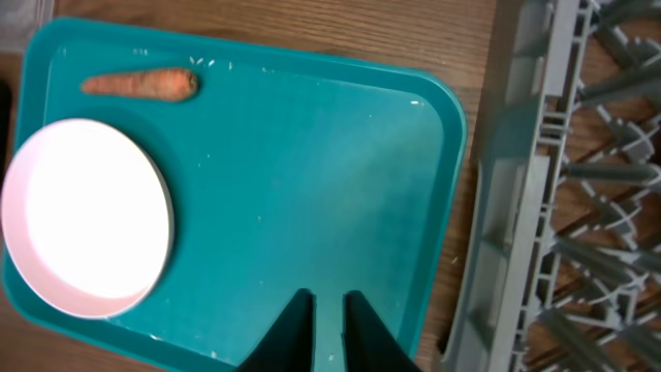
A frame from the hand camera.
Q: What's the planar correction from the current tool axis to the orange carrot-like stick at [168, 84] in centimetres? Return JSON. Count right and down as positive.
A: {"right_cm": -13, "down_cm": -3}
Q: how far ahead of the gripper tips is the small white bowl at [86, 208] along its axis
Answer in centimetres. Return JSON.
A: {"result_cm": 21}
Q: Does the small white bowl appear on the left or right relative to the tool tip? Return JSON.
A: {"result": "left"}
